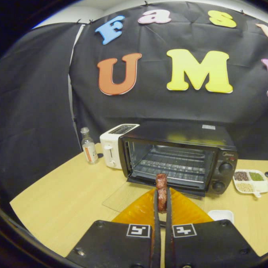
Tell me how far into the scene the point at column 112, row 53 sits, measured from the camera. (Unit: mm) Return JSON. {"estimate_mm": 702}
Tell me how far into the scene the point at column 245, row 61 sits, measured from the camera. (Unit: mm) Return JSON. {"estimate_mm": 369}
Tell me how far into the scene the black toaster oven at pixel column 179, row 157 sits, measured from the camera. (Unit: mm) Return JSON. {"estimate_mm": 479}
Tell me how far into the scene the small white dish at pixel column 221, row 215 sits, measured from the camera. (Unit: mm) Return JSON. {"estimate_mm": 190}
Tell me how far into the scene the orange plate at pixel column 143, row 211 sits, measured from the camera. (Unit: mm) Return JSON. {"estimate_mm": 90}
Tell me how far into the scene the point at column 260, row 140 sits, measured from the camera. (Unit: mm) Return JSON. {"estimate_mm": 440}
